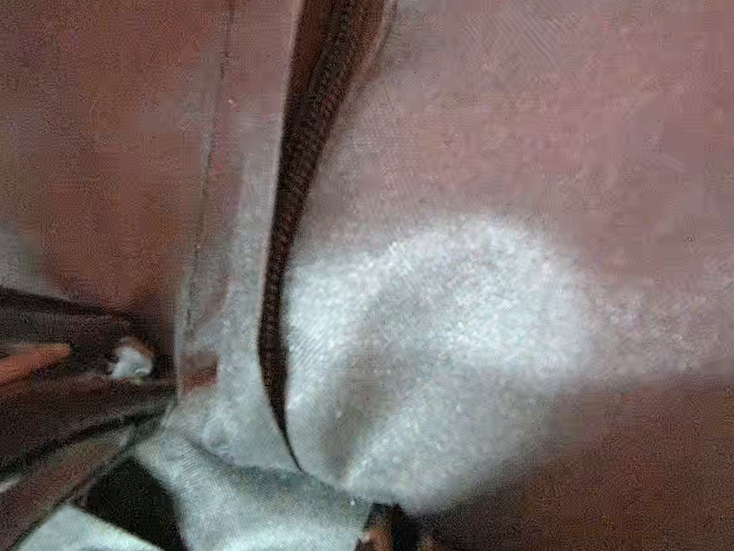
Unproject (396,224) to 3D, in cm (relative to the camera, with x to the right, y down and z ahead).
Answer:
(0.6, -0.9, 8.4)

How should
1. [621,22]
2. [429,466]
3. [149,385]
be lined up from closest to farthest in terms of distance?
[621,22] < [429,466] < [149,385]

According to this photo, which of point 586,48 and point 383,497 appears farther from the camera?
point 383,497

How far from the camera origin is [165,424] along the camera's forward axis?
4.74 inches

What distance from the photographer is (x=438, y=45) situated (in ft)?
0.253

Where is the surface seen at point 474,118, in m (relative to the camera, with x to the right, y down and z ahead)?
(0.020, -0.027, 0.076)

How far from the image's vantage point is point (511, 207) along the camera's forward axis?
0.244 feet

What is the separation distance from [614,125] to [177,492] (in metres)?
0.130

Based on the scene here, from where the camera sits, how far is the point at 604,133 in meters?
0.069

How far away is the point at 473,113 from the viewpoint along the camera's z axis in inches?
2.97

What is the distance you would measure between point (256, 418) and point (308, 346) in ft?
0.069

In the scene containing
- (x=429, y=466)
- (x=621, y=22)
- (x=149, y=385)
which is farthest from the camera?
(x=149, y=385)

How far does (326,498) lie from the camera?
0.341 feet

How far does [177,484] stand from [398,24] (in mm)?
117

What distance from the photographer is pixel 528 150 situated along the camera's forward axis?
7.3cm

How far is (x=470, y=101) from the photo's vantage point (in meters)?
0.076

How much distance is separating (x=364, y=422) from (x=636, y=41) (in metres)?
0.085

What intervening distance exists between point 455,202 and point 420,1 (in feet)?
0.115

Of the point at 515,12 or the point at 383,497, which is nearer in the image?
the point at 515,12

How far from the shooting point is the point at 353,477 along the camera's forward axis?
95 mm

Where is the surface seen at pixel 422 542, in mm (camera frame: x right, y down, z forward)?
(11, 48, 81)

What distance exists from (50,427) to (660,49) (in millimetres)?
128
